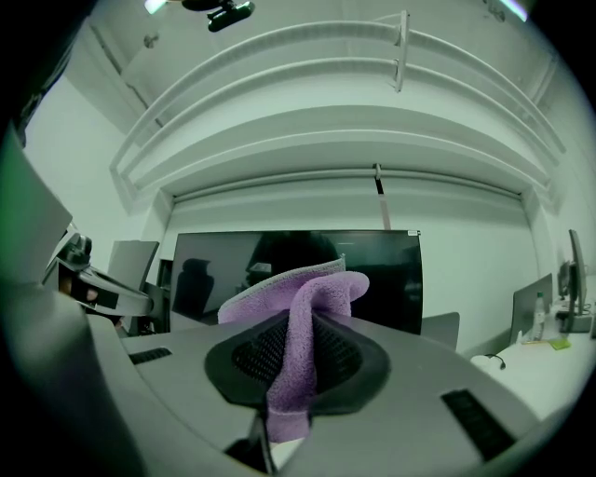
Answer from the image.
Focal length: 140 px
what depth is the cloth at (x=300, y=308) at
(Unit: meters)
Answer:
about 0.097m
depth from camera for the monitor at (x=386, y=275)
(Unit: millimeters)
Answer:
about 251mm
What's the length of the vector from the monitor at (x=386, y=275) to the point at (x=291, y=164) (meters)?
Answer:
about 0.827m
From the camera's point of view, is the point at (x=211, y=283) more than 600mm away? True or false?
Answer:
false
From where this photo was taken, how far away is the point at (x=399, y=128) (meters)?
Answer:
about 0.647m
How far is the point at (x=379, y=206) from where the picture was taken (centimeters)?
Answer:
about 73.4cm
